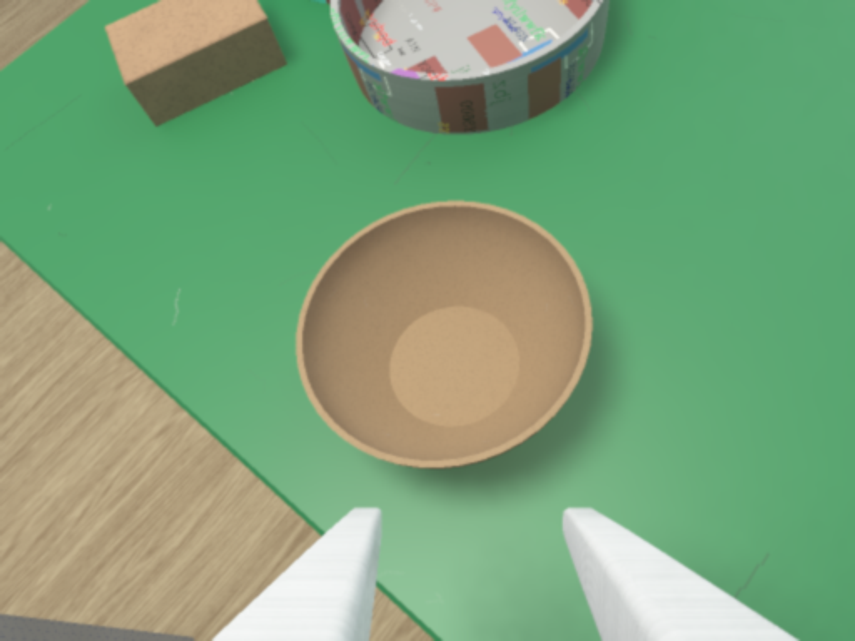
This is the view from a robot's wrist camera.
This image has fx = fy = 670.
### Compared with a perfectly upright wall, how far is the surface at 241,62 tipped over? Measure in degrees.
0

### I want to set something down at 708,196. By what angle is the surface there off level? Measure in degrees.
0

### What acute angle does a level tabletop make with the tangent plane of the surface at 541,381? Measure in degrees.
50

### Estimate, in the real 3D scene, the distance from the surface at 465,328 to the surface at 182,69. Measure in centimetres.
20.1

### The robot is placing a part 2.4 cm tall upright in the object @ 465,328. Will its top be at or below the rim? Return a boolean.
true

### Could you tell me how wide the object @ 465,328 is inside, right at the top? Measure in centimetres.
9.6

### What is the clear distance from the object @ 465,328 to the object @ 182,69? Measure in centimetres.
15.2

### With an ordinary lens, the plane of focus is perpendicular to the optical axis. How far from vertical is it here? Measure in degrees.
60

